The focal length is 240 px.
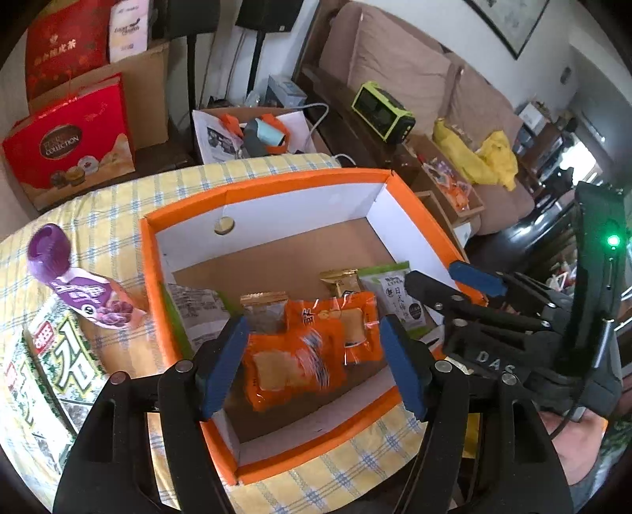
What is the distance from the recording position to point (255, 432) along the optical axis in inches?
5.82

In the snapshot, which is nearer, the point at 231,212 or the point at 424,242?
the point at 231,212

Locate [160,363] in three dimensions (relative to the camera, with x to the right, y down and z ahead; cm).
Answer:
(-12.4, 8.8, 15.4)

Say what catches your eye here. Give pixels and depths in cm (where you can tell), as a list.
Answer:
- purple-capped pouch (79, 285)
- large printed snack bag (51, 356)
- orange packet (292, 356): 15.7 cm
- yellow checked tablecloth (118, 206): 20.7 cm
- orange-rimmed box (253, 186): 18.3 cm

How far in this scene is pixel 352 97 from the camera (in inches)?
23.63

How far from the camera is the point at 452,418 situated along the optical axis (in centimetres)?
4.9

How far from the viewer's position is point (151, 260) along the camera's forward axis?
0.407ft

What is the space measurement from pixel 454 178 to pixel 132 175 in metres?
0.960

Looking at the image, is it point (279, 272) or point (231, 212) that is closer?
point (231, 212)

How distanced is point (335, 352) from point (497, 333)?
0.377 ft

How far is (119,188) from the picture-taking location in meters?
0.216

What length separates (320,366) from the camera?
6.37 inches

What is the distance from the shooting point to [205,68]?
610 mm

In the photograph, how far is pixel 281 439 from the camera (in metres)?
0.126

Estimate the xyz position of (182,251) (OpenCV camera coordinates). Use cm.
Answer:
(-11.0, -0.3, 18.3)

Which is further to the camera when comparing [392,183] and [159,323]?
[392,183]

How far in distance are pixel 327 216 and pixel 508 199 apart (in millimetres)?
1413

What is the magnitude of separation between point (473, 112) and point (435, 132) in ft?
1.381
